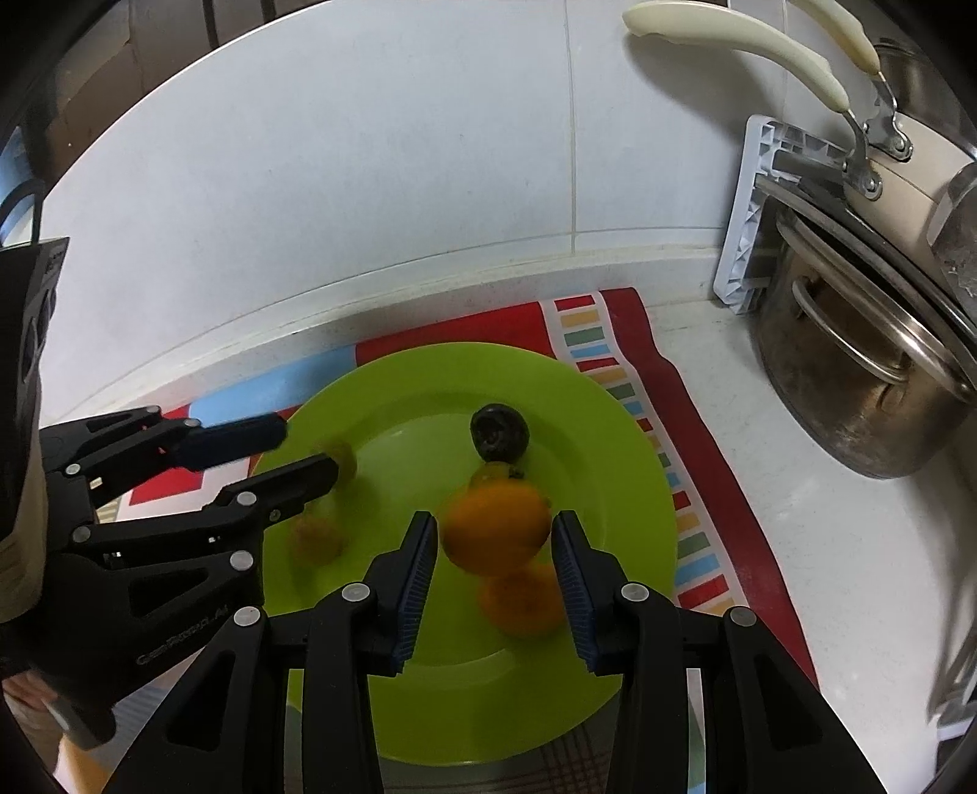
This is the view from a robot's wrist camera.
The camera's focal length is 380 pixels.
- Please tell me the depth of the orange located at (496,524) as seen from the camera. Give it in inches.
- 4.3 inches
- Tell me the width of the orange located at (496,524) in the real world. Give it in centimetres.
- 3.5 centimetres
